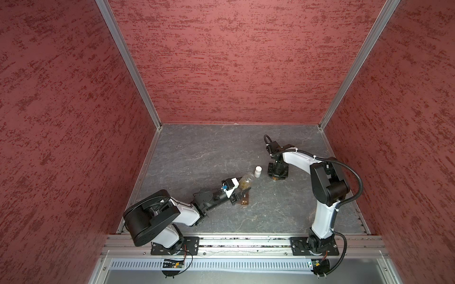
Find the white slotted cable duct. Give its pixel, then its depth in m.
(304, 264), 0.723 m
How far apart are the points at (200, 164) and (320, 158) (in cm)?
67.9
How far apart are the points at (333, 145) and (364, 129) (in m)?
0.293
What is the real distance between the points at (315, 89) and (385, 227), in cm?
77.0
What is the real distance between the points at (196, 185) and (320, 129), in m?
0.962
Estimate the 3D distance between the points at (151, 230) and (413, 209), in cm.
90.6
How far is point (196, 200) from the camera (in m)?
0.633
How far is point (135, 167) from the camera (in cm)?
100.6
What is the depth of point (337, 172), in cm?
54.0
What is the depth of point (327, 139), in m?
1.218
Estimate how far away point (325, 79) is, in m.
0.989
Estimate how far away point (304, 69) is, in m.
0.939
